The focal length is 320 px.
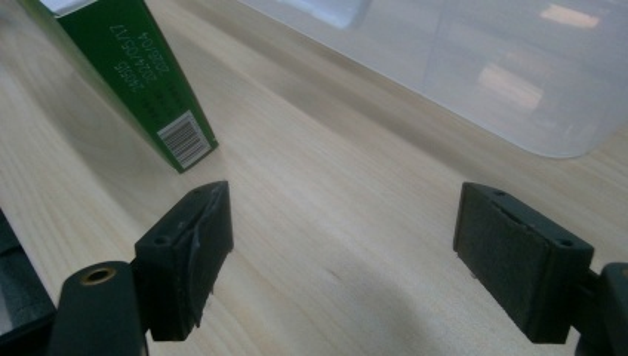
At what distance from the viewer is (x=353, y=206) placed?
0.528 feet

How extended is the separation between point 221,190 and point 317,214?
0.076m

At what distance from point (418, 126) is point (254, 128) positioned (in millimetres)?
96

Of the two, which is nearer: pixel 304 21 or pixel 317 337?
pixel 317 337

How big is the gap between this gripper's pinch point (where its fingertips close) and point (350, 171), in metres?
0.062

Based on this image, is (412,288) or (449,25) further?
(449,25)

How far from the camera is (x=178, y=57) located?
0.234 m

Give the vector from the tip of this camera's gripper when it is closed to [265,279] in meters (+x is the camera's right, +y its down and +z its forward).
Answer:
(-0.030, 0.039, 0.032)

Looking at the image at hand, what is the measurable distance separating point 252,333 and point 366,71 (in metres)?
0.167

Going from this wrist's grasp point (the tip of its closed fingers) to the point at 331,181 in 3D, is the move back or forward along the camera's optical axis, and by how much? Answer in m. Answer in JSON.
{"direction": "forward", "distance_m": 0.057}

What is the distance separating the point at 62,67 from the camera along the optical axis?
0.237 m

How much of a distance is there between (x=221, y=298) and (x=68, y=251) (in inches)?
3.31

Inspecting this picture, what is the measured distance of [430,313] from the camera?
13.3 centimetres

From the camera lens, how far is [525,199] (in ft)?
0.519

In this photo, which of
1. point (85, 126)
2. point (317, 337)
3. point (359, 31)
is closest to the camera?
point (317, 337)

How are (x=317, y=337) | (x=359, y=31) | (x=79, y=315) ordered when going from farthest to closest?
(x=359, y=31), (x=317, y=337), (x=79, y=315)

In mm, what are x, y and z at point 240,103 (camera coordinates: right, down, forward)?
(-46, -47, 205)

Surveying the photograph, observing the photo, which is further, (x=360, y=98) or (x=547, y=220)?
(x=360, y=98)

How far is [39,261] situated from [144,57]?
115 mm

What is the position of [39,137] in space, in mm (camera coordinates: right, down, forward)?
(-172, -25, 201)

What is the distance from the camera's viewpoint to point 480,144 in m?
0.177

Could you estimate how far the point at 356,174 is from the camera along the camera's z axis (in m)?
0.171

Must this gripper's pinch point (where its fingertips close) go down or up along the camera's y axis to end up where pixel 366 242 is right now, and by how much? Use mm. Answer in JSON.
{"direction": "down", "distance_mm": 24}

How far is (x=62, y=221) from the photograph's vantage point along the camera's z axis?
167 mm

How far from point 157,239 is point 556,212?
0.565 ft

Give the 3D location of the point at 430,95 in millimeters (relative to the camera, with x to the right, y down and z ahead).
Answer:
(72, -51, 199)

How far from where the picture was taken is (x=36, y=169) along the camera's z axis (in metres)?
0.187
